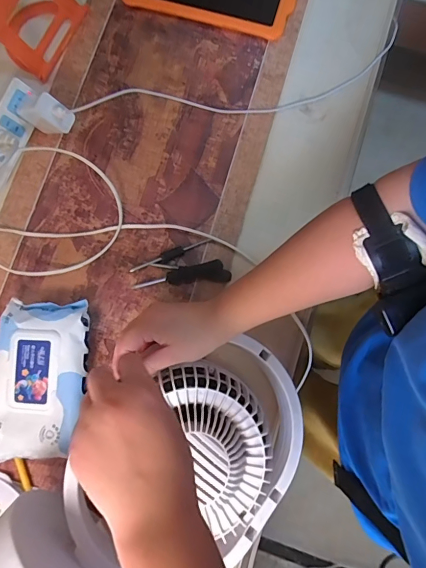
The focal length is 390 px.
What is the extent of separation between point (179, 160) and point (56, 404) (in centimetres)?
37.0

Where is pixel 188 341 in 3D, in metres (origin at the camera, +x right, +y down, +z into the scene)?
(-0.024, 0.054, 0.383)

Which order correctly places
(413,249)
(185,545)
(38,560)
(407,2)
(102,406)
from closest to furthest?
(185,545)
(102,406)
(413,249)
(38,560)
(407,2)

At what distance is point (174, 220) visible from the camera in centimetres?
56.3

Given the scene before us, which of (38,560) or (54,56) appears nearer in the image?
(38,560)

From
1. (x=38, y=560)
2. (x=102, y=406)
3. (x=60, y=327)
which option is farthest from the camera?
(x=60, y=327)

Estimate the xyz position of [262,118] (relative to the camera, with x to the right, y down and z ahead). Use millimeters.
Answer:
(75, -252, 579)

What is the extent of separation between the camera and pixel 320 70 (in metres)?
0.61

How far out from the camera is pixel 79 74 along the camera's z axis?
1.941ft

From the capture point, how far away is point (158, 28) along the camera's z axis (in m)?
0.60

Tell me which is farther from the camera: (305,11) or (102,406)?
(305,11)

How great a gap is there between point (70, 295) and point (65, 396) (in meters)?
0.14

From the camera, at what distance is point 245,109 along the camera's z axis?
58.0 centimetres

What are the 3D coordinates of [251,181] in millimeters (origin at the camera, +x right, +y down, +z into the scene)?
(57, -153, 569)

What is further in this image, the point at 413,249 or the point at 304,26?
the point at 304,26

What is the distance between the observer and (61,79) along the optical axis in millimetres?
589

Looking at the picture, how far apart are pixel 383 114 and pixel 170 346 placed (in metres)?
1.51

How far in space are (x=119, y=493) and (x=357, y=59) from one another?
0.69 m

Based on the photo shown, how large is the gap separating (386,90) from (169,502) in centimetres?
175.0

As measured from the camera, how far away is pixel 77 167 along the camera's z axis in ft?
1.87

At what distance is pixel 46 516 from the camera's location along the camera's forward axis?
0.41m

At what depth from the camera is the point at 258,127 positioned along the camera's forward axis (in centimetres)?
57.6

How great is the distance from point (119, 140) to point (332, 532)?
1.28m
